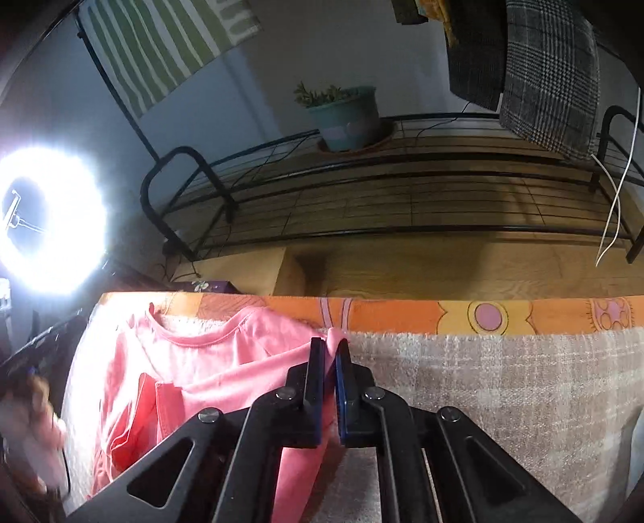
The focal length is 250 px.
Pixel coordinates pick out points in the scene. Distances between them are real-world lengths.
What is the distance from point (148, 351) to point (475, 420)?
263 mm

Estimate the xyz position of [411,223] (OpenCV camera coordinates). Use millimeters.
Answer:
(221, -141, 590)

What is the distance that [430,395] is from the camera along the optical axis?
0.338ft

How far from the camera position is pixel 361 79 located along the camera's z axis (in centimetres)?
68.8

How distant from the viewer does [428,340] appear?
0.118m

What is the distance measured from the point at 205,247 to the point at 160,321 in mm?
658

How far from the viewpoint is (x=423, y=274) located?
0.516m

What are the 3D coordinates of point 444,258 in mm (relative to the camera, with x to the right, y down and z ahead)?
(273, -48, 518)

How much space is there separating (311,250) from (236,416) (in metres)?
0.605

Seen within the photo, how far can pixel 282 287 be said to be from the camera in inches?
19.58

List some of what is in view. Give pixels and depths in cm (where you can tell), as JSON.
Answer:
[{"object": "pink T-shirt", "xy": [226, 362], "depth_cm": 15.0}, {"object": "beige checked blanket", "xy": [503, 386], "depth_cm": 9.0}, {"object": "potted plant", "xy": [345, 116], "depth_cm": 39.6}, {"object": "black metal rack", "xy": [402, 189], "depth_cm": 66.7}, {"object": "bright ring light", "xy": [52, 217]}]

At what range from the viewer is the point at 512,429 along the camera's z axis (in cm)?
7.6

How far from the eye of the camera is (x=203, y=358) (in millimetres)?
159

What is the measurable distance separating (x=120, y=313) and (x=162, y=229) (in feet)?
1.484

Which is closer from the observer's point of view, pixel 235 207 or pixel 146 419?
pixel 146 419

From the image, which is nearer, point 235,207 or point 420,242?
point 420,242

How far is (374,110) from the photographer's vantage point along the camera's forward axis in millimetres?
408
